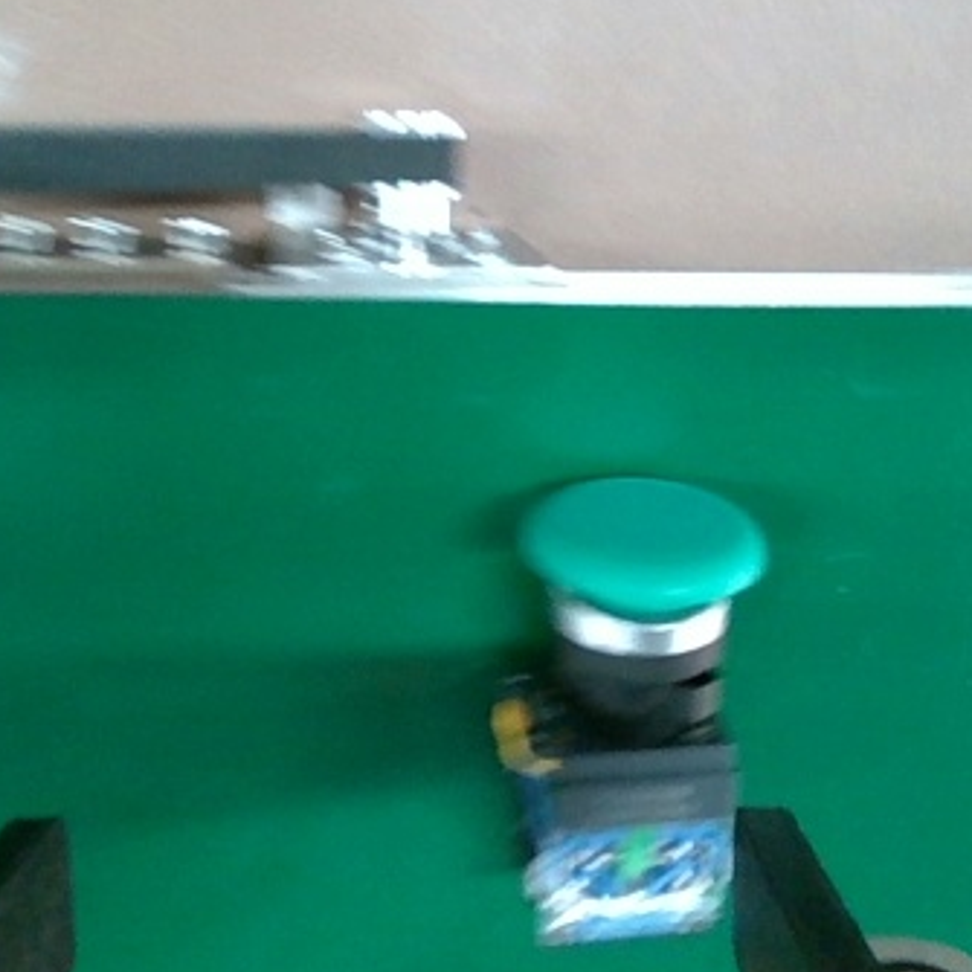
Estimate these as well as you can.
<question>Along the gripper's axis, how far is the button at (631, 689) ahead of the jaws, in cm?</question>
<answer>2.8</answer>
